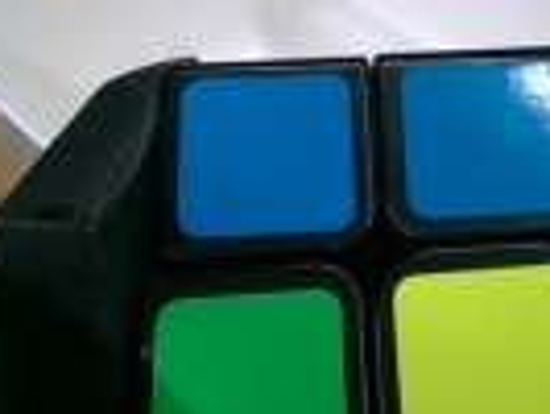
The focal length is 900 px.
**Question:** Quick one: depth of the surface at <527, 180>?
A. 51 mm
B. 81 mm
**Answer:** B.

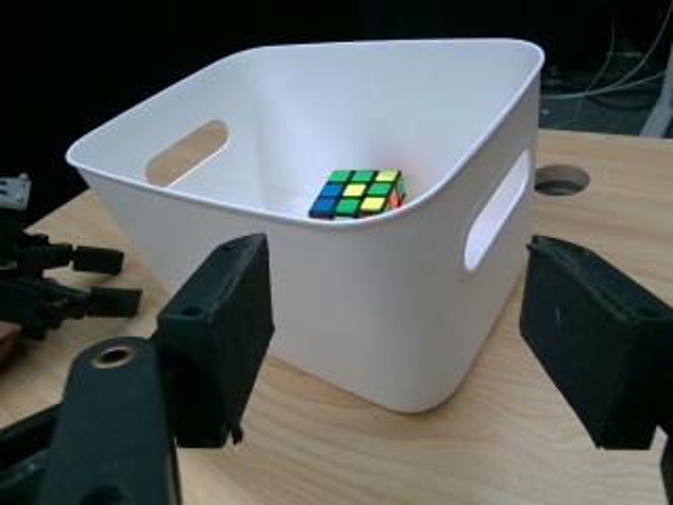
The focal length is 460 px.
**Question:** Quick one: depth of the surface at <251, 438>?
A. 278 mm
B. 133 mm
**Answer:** A.

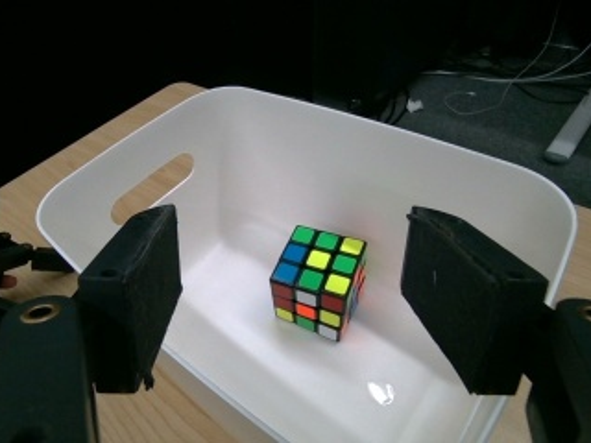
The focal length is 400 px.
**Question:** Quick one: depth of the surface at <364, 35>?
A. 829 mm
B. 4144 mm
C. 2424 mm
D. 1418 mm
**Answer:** D.

